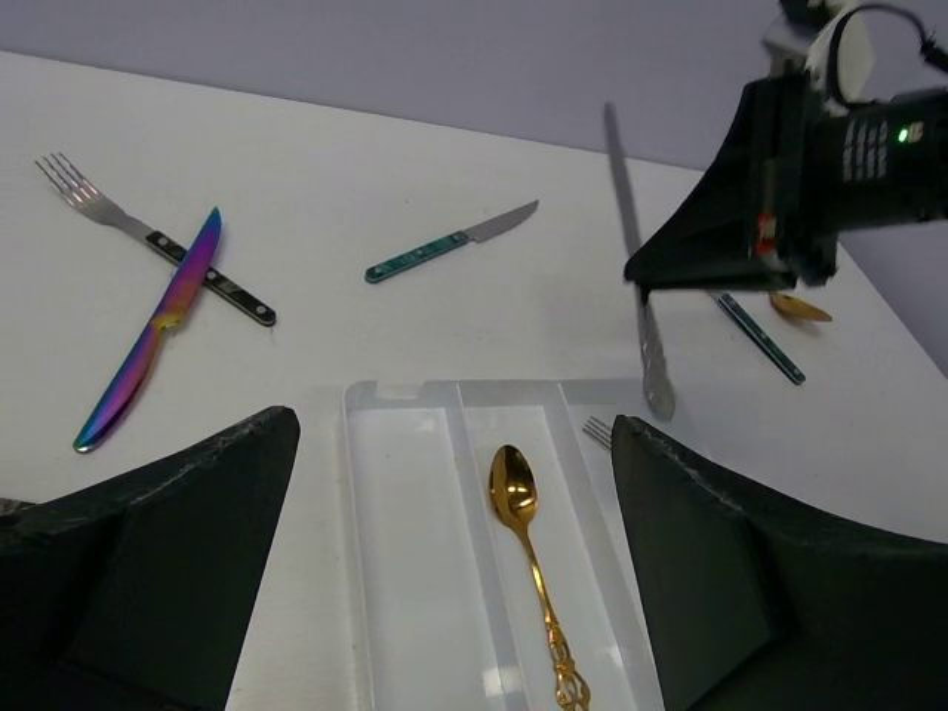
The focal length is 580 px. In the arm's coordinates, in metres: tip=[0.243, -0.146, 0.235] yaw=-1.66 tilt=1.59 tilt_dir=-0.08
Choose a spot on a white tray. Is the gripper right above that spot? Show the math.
White tray: pixel (452, 622)
Spot straight below the gripper: (326, 648)
Offset right in the image ≈ 0.069 m
Offset up in the image ≈ 0.019 m
Image right, in the arm's axes = (cos(yaw), sin(yaw)) = (cos(-1.66), sin(-1.66)) = (-0.089, -0.996)
Image up, in the arm's axes = (-sin(yaw), cos(yaw)) = (0.996, -0.089)
Move = offset right × image right + offset up × image up = 0.069 × (-0.089, -0.996) + 0.019 × (0.996, -0.089) = (0.013, -0.070) m
New position = tip + move = (0.243, -0.146) + (0.013, -0.070) = (0.256, -0.216) m
Distance to move = √(0.013² + (-0.070)²) = 0.071 m
Lined up (within 0.02 m)? 0.071 ≥ 0.02, so no
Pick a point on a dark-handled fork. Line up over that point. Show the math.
Dark-handled fork: pixel (74, 185)
Spot straight below the gripper: (326, 648)
Offset right in the image ≈ -0.245 m
Offset up in the image ≈ 0.299 m
Image right, in the arm's axes = (cos(yaw), sin(yaw)) = (cos(-1.66), sin(-1.66)) = (-0.089, -0.996)
Image up, in the arm's axes = (-sin(yaw), cos(yaw)) = (0.996, -0.089)
Move = offset right × image right + offset up × image up = -0.245 × (-0.089, -0.996) + 0.299 × (0.996, -0.089) = (0.320, 0.217) m
New position = tip + move = (0.243, -0.146) + (0.320, 0.217) = (0.563, 0.071) m
Distance to move = √(0.320² + 0.217²) = 0.387 m
Lined up to begin with (within 0.02 m)? 0.387 ≥ 0.02, so no
